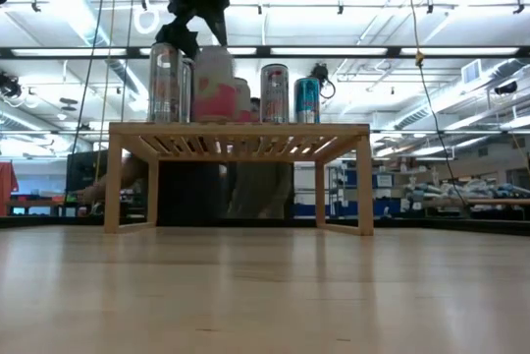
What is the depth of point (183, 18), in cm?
54.1
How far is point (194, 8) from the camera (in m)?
0.52
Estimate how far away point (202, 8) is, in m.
0.48
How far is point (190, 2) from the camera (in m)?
0.51
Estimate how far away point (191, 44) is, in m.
0.56
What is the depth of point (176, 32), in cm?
55.1
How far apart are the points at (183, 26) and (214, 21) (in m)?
0.09
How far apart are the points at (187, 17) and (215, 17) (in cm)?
6.9
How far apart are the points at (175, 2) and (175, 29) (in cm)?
4.9
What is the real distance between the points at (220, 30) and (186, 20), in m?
0.08
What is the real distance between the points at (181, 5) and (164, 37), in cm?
6.0
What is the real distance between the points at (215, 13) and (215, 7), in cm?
1.2
